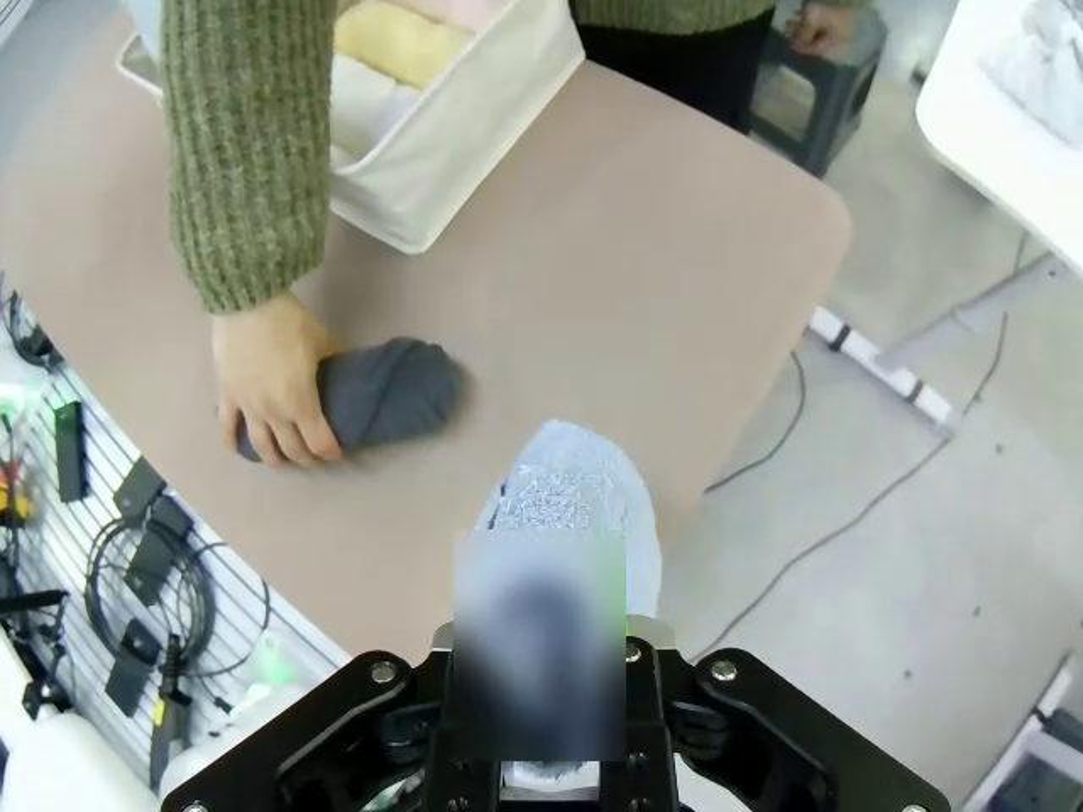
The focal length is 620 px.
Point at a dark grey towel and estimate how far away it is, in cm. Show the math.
Location: (390, 393)
Edge pixels: (324, 407), (461, 373)
Apparent size = √((461 - 324)² + (407 - 373)²) = 141 px
Real size ≈ 11.2 cm
Distance = focal length × real size / apparent size = 620 × 11.2 / 141 = 49.2 cm
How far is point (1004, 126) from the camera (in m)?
0.49
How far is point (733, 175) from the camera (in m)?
0.51
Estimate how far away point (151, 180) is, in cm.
61.3
